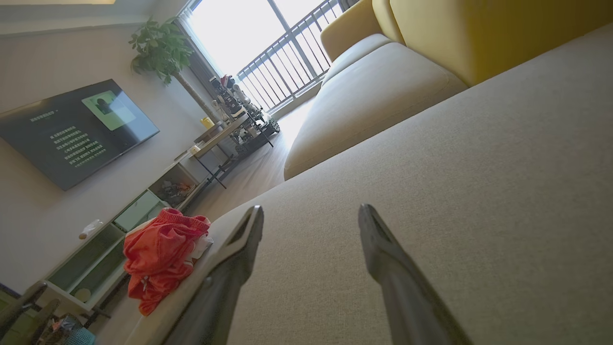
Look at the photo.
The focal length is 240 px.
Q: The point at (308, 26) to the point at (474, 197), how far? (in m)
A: 4.159 m
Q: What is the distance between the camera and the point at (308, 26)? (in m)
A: 3.531 m
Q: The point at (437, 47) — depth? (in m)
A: 0.692 m
